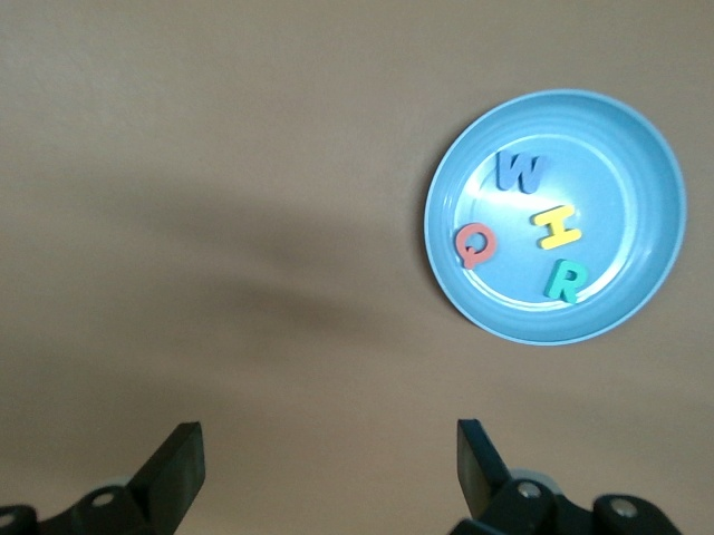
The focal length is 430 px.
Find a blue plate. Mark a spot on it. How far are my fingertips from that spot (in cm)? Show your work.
Where the fingertips would meet: at (330, 426), depth ≈ 16.4 cm
Blue plate: at (630, 167), depth ≈ 33.9 cm
Forward = object depth - fingertip depth = 33.9 - 16.4 = 17.5 cm
Right of the fingertips ≈ 22.6 cm
Down from the fingertips ≈ -14.0 cm
Total distance = √(forward² + right² + down²) = √(17.5² + 22.6² + (-14.0)²) = 31.8 cm
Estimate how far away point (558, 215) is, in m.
0.346
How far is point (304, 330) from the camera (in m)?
0.380
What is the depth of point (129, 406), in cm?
40.0
